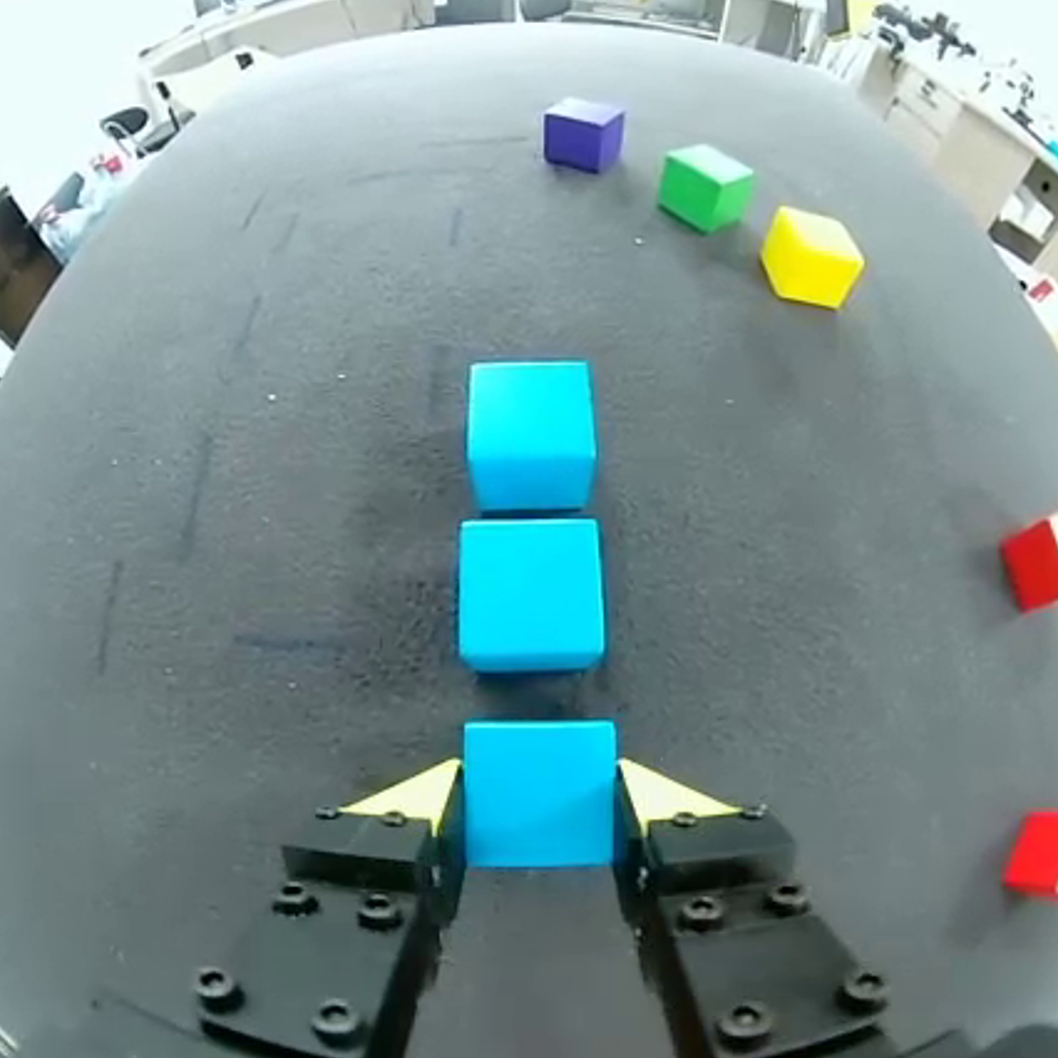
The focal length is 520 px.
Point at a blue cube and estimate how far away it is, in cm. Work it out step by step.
Position in the image: (527, 433)
Edges: (468, 435), (594, 435)
Size in the image = 594 − 468 = 126 px
Actual size ≈ 3.0 cm
Depth = focal length × actual size ÷ size in the image = 520 × 3.0 ÷ 126 = 12.4 cm
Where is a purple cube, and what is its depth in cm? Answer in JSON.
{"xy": [582, 135], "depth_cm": 18.5}
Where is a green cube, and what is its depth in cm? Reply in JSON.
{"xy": [704, 192], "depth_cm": 17.1}
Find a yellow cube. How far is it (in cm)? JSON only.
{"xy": [815, 262], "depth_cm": 15.7}
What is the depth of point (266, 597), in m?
0.14
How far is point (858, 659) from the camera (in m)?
0.14
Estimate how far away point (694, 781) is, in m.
0.13
